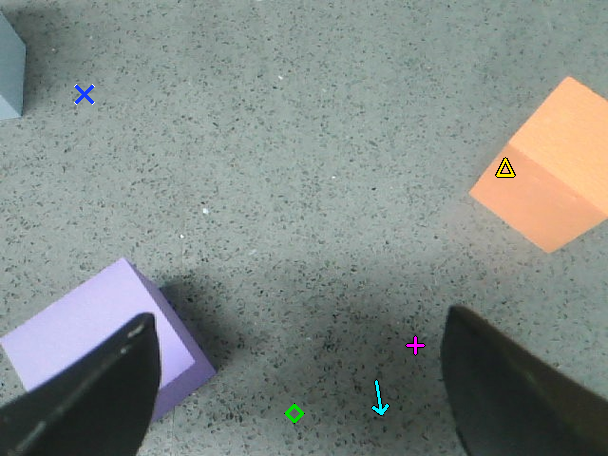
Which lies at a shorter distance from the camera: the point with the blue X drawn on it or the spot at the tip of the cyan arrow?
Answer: the spot at the tip of the cyan arrow
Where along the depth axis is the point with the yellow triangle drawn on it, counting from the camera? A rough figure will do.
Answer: approx. 26 cm
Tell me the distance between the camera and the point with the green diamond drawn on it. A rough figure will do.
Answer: approx. 25 cm
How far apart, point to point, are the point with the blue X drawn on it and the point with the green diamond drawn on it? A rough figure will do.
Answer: approx. 25 cm
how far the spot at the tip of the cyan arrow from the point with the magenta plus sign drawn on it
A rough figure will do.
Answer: approx. 4 cm
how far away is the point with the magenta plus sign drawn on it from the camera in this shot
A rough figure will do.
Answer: approx. 26 cm
